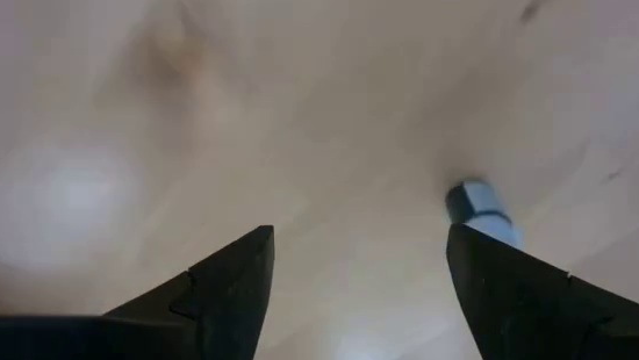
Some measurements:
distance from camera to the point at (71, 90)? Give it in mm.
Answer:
around 150 mm
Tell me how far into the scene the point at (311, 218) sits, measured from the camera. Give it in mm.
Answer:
around 174 mm
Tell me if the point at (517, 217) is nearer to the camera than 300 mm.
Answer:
yes
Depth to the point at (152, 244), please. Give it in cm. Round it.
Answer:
around 19 cm
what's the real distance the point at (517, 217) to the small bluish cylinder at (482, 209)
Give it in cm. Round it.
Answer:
around 2 cm
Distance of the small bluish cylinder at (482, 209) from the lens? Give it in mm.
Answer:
around 163 mm
